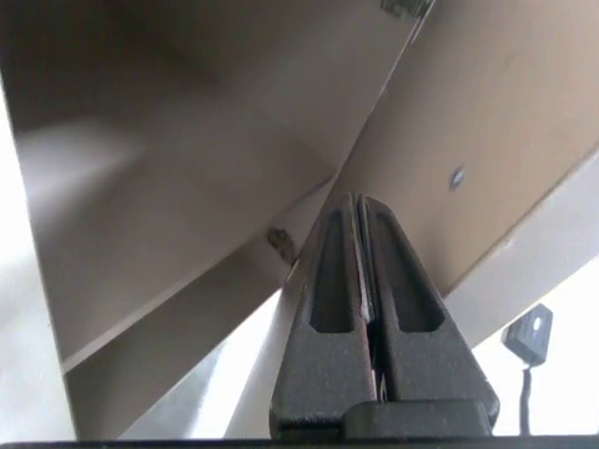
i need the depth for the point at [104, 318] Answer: 12.2 inches
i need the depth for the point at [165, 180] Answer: 16.9 inches
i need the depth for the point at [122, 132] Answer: 18.1 inches
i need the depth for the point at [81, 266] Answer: 13.1 inches
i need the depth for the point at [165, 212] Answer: 15.8 inches
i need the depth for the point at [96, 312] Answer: 12.3 inches
